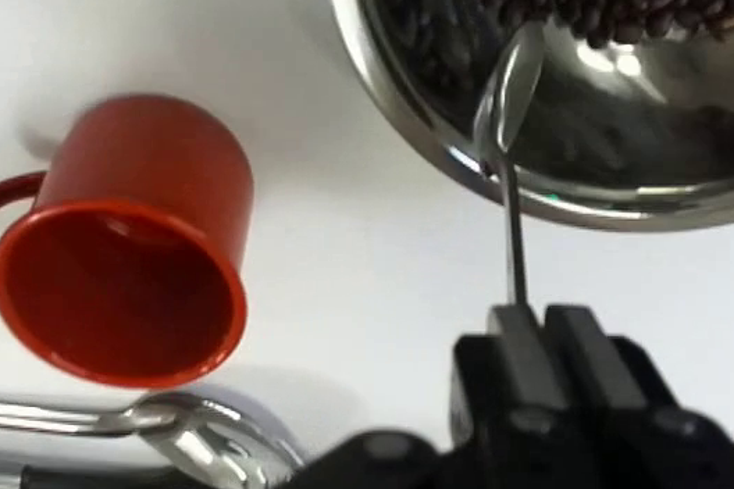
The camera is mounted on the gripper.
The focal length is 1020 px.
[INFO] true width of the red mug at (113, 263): 10.7 cm
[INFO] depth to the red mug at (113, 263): 41.1 cm
